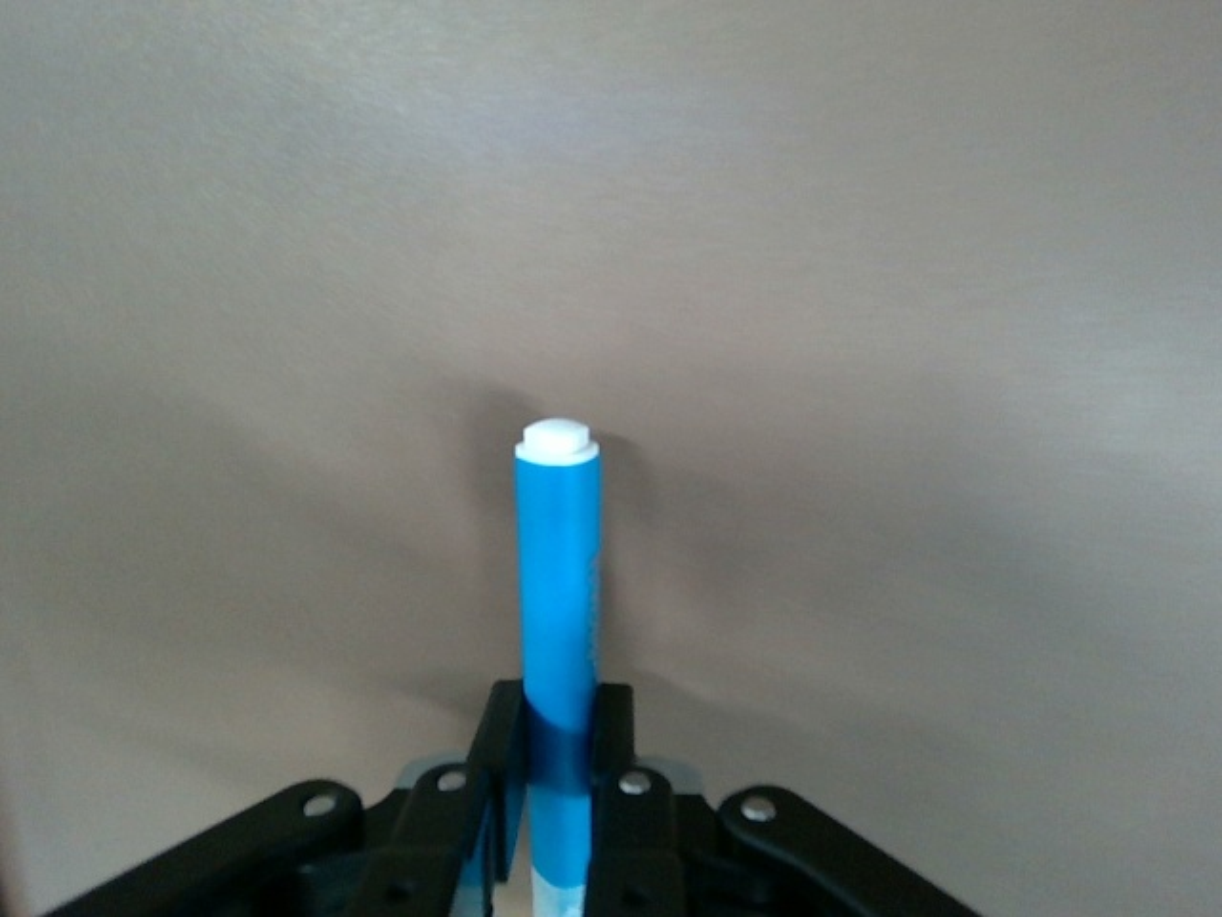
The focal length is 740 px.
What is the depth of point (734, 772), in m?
0.172
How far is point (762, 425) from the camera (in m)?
0.151
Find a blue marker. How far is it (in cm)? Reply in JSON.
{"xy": [558, 457], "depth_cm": 12.3}
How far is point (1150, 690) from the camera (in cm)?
16.0
